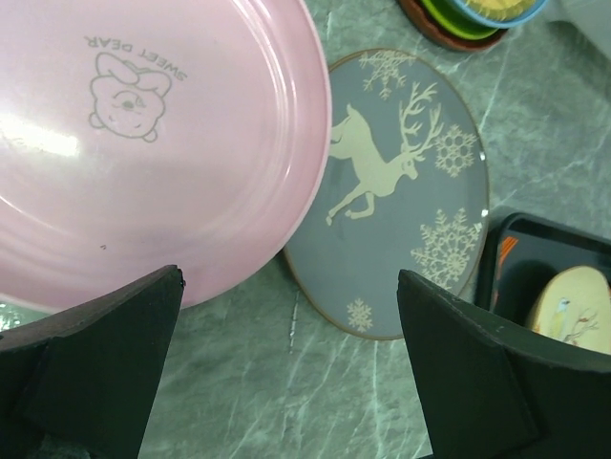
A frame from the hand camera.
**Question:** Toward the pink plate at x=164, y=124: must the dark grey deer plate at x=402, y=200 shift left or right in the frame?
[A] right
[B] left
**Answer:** B

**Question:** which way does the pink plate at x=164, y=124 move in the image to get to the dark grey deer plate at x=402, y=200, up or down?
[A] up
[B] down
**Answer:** B

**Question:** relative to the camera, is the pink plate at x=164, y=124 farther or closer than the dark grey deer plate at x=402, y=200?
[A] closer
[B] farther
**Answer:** A

